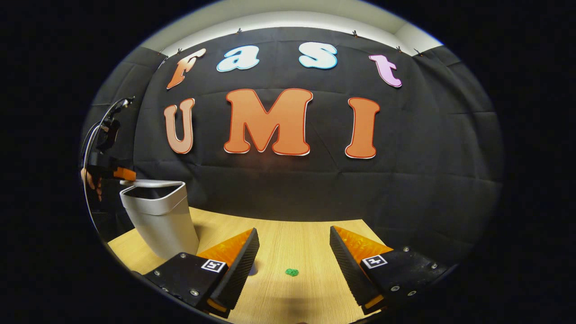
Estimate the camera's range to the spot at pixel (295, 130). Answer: 517 mm
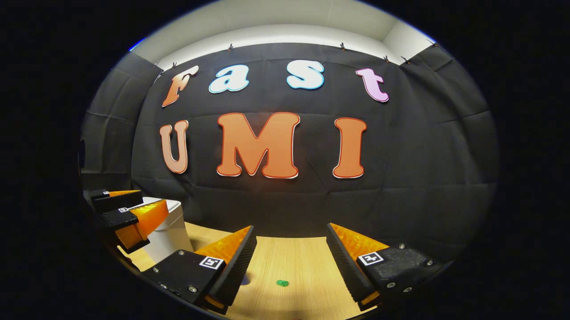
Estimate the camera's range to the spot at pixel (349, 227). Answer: 589 mm
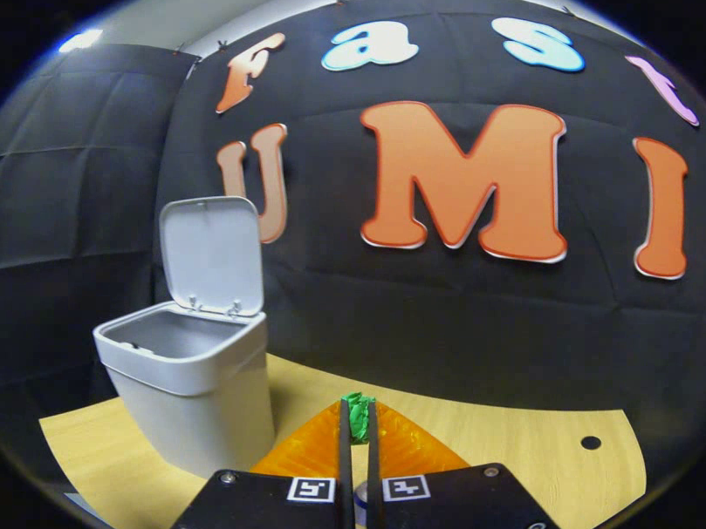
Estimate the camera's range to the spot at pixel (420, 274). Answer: 471 mm
